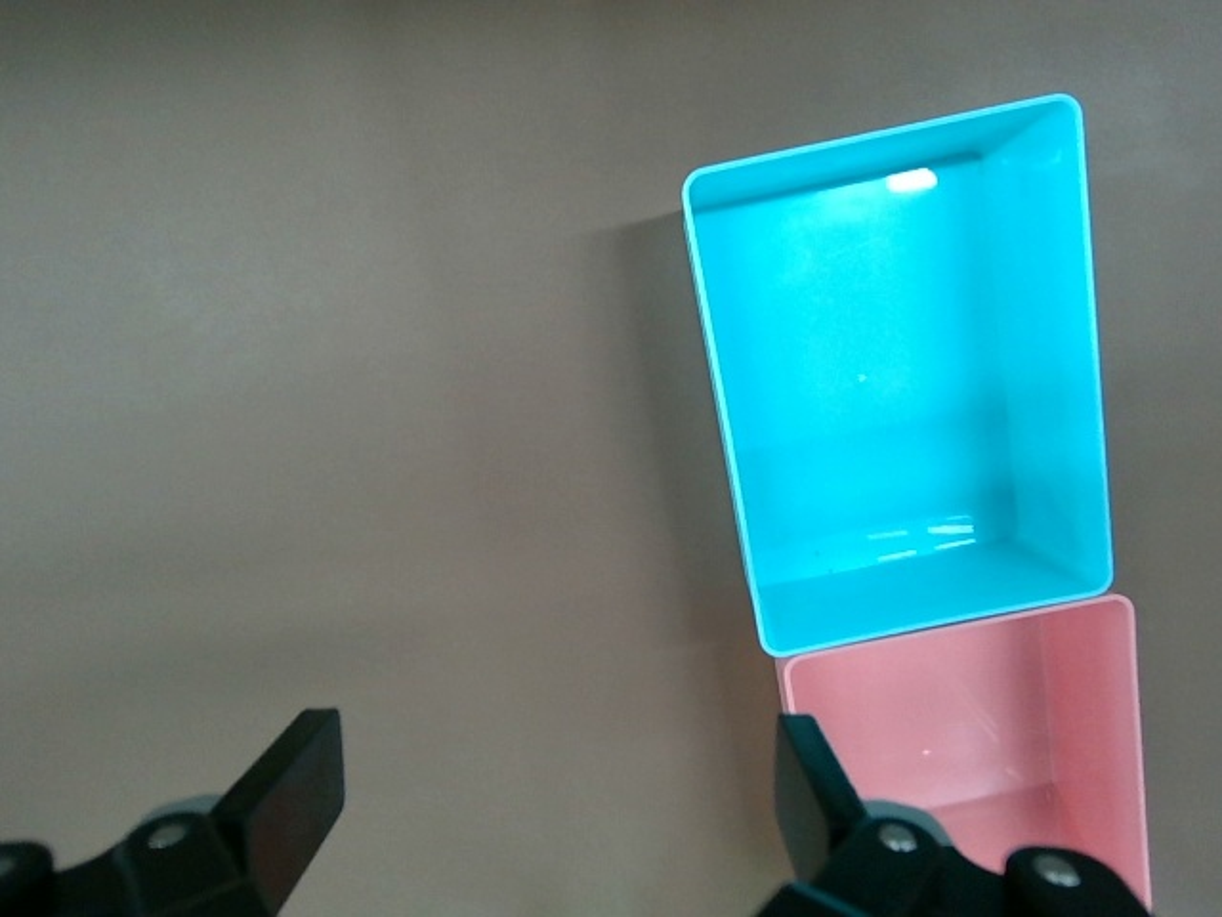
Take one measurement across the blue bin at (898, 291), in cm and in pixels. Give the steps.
Physical size ≈ 32.0 cm
Edge pixels: (876, 133), (962, 620)
Size in pixels = √((962 - 876)² + (620 - 133)²) = 495 px
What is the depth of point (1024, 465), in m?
0.557
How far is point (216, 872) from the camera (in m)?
0.099
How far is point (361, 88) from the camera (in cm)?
52.2
